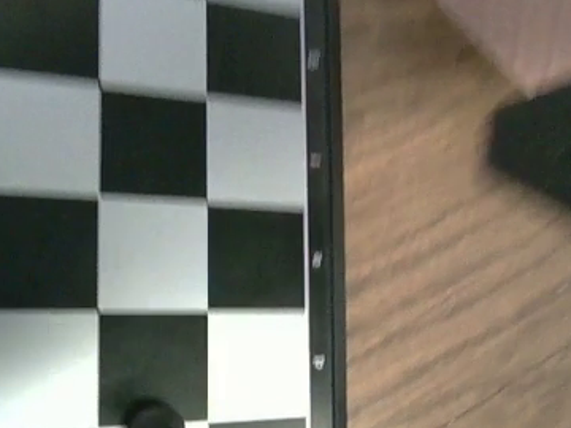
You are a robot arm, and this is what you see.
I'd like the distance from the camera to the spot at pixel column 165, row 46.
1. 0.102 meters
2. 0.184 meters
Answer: 2.
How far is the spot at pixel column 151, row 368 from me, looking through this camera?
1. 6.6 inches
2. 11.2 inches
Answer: 1.
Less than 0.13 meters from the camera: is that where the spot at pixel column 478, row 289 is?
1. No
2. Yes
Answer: 1.
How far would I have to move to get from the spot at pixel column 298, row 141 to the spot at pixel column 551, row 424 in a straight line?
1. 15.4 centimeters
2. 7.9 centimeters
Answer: 1.
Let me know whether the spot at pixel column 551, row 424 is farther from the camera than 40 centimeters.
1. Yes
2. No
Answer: 2.
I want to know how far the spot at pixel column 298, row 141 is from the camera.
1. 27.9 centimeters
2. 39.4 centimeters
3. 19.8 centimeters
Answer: 3.
